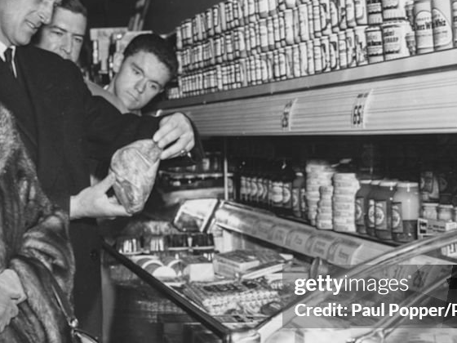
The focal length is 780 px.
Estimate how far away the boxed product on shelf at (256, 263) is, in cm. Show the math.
Edges: (213, 264), (290, 260)
Physical size ≈ 27.2 cm
Size in the image = √((290 - 213)² + (264 - 260)²) = 77 px
Distance = focal length × physical size / size in the image = 780 × 27.2 / 77 = 275.5 cm
